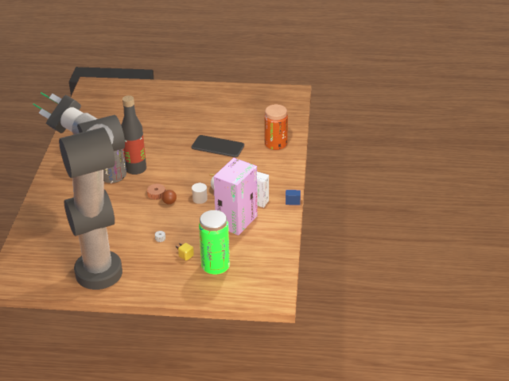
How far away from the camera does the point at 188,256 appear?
2.24 meters

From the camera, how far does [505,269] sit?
3.27 metres

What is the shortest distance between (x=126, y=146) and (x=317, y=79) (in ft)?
6.51

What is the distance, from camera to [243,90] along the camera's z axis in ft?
9.41

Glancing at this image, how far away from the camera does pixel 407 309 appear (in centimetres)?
311.1

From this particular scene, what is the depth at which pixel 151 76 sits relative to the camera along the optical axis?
3726 mm

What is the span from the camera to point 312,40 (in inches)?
181.26

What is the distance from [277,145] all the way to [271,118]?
91 mm

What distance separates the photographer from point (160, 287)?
7.133 ft

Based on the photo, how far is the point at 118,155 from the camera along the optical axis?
96.50 inches

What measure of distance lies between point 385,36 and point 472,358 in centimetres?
215.9

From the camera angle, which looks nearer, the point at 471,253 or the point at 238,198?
the point at 238,198

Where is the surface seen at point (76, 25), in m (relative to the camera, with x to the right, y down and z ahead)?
(-0.932, -0.869, 4.764)

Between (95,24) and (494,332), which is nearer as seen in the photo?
(494,332)

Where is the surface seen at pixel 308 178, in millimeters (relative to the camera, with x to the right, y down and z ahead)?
(218, -47, 3698)

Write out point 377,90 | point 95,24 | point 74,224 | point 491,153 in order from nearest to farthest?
1. point 74,224
2. point 491,153
3. point 377,90
4. point 95,24

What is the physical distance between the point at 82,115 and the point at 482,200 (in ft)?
6.20
